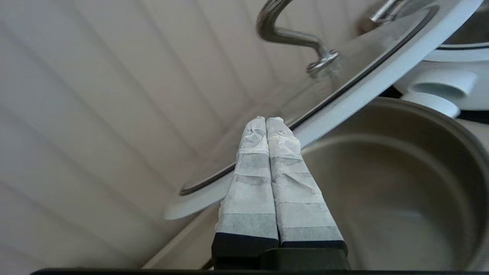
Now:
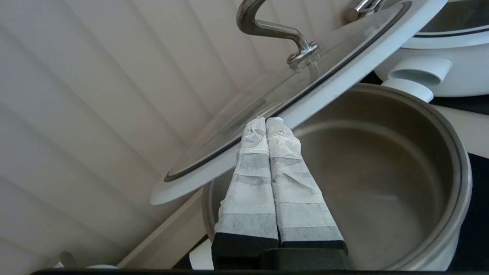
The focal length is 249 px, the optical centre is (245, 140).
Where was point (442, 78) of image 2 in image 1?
[467, 92]
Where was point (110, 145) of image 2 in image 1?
[124, 158]
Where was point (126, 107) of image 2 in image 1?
[140, 120]
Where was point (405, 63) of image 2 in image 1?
[427, 77]
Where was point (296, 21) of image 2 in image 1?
[311, 31]
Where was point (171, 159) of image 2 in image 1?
[183, 172]
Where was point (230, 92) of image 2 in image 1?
[244, 104]
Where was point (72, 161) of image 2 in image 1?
[85, 174]
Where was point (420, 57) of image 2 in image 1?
[443, 69]
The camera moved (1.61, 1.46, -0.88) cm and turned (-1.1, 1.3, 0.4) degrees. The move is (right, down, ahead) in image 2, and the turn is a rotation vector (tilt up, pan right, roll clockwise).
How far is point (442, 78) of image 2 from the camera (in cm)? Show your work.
In image 1: (467, 92)
Lens distortion: small
Without the rotation = (467, 92) rotated by (1.1, -1.3, -0.4) degrees = (458, 87)
Disparity in x = 458 - 442 = 16 px
Pixels from centre = 458 - 245 = 213 px
Depth = (focal length * move right - pixels from centre * move ahead) / disparity = (249 * 1.61 - 213 * (-0.88)) / 16 = (400.89 - (-187.44)) / 16 = 588.33 / 16 = 36.8 cm
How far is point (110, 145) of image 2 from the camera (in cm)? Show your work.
In image 1: (124, 158)
Lens distortion: small
Without the rotation = (124, 158) rotated by (1.1, -1.3, -0.4) degrees = (117, 154)
Disparity in y = 154 - 145 = 9 px, too small to triangulate
Depth ≈ 41.3 cm
